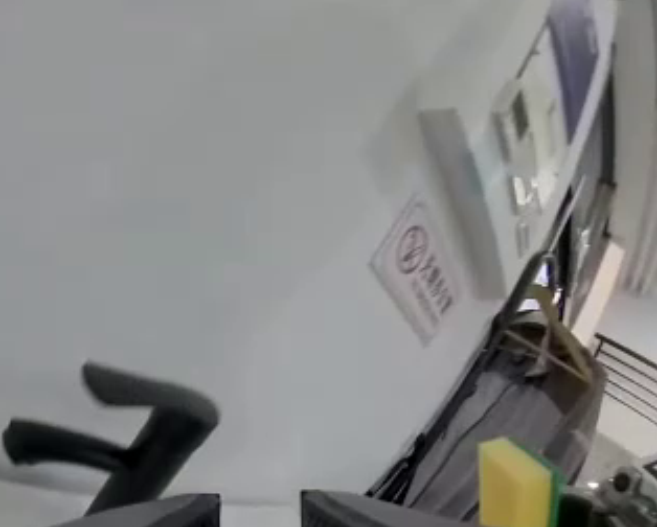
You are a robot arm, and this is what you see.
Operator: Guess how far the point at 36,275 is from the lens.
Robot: The camera is separated from the point at 36,275 by 16.0 cm.
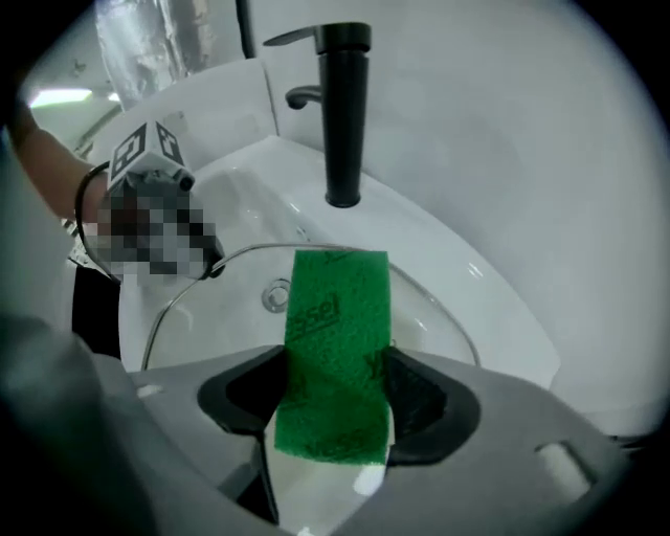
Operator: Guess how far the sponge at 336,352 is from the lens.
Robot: The camera is separated from the sponge at 336,352 by 8.6 cm.
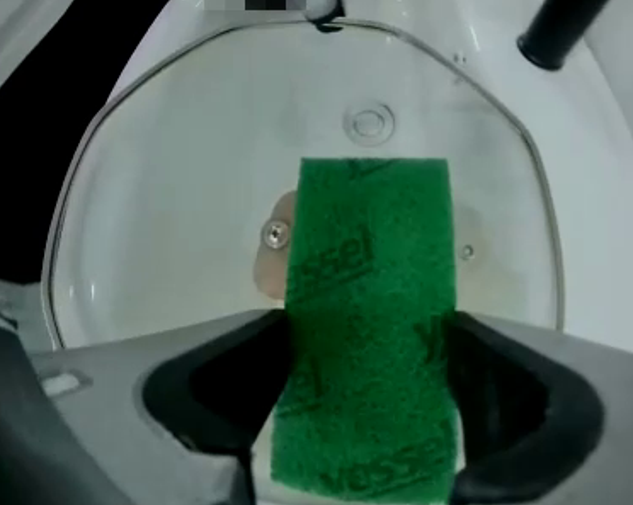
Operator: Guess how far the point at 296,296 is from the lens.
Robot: The camera is separated from the point at 296,296 by 11.6 cm.
